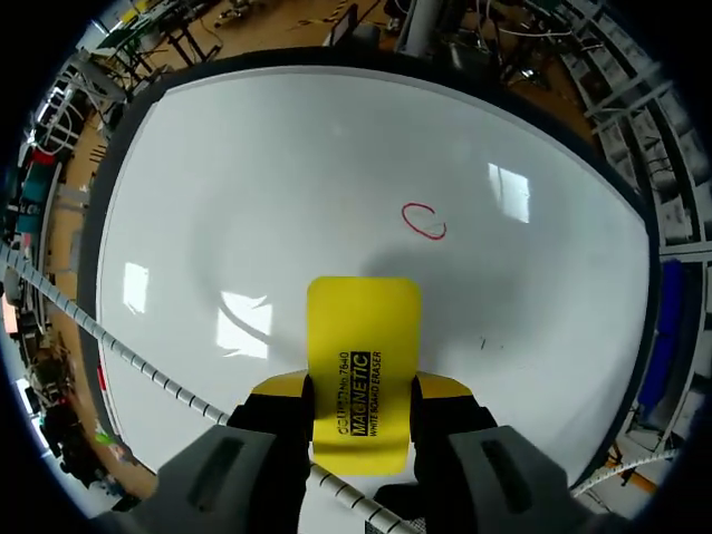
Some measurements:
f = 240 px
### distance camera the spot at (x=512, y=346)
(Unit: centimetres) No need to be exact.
Approx. 16 centimetres.

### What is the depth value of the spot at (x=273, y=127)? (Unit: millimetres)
Approx. 174 millimetres.

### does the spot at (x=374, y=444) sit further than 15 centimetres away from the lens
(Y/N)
N.

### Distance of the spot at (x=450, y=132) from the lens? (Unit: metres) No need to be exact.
Approx. 0.17 metres.

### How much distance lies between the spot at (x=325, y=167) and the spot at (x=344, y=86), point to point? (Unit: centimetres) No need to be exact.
Approx. 10 centimetres.

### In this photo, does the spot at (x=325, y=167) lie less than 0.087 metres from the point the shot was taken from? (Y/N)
N.

